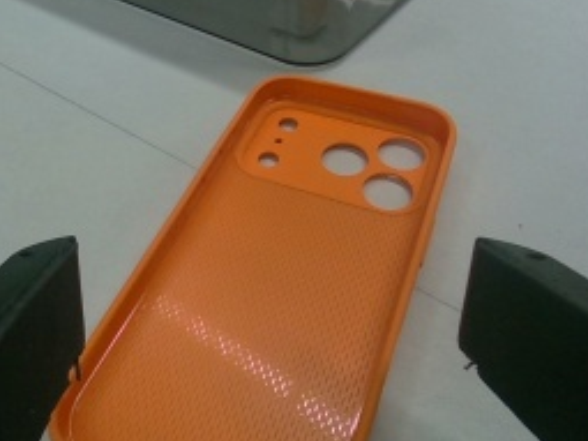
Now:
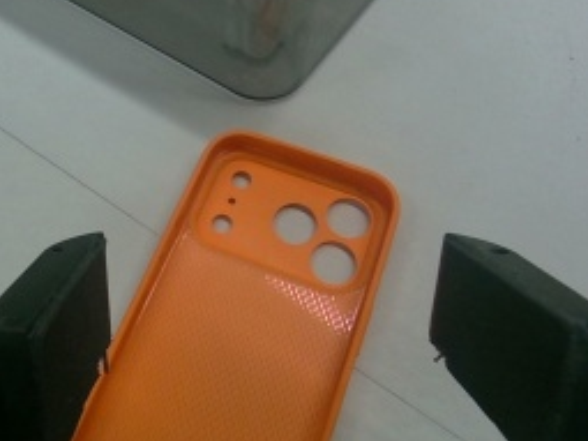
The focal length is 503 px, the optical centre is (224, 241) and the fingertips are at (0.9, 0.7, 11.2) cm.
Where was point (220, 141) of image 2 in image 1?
[265, 86]
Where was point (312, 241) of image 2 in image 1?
[363, 173]
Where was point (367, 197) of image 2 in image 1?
[421, 135]
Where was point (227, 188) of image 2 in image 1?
[273, 130]
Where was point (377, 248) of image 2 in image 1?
[432, 177]
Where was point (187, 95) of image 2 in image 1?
[235, 66]
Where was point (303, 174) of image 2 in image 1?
[352, 118]
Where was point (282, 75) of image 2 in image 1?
[328, 46]
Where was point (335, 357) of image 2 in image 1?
[390, 277]
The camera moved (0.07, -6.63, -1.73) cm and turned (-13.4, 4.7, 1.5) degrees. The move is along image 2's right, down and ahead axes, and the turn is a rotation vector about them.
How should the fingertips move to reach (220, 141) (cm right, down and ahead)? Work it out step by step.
Match in image 1: (265, 86)
Lens distortion: small
Without the rotation = (265, 86) rotated by (13.4, -4.7, -1.5) degrees = (220, -55)
Parallax in y = -55 - 141 = -196 px
Pixels from centre = -55 - 241 = -296 px
Depth = (focal length × move down - pixels from centre × move ahead) / parallax = (503 × (-6.63) - (-296) × (-1.73)) / (-196) = (-3334.89 - 512.08) / (-196) = -3846.97 / (-196) = 19.6 cm
Right of the camera = (x - centre x) × depth / focal length = (220 - 224) × 19.6 / 503 = -0.2 cm
Down from the camera = (y - centre y) × depth / focal length = (141 - 241) × 19.6 / 503 = -3.9 cm
Offset = (right, down, depth) - fingertips = (-0.2, -3.9, 19.6) - (0.9, 0.7, 11.2) = (-1.1, -4.6, 8.4) cm
Between the fingers? no
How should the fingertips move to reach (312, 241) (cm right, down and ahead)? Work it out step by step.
Match in image 1: (363, 173)
Lens distortion: small
Without the rotation = (363, 173) rotated by (13.4, -4.7, -1.5) degrees = (323, 46)
Parallax in y = 46 - 241 = -195 px
Pixels from centre = 46 - 241 = -195 px
Depth = (focal length × move down - pixels from centre × move ahead) / parallax = (503 × (-6.63) - (-195) × (-1.73)) / (-195) = (-3334.89 - 337.35) / (-195) = -3672.24 / (-195) = 18.8 cm
Right of the camera = (x - centre x) × depth / focal length = (312 - 224) × 18.8 / 503 = 3.3 cm
Down from the camera = (y - centre y) × depth / focal length = (241 - 241) × 18.8 / 503 = 0.0 cm
Offset = (right, down, depth) - fingertips = (3.3, 0.0, 18.8) - (0.9, 0.7, 11.2) = (2.4, -0.7, 7.6) cm
Between the fingers? no
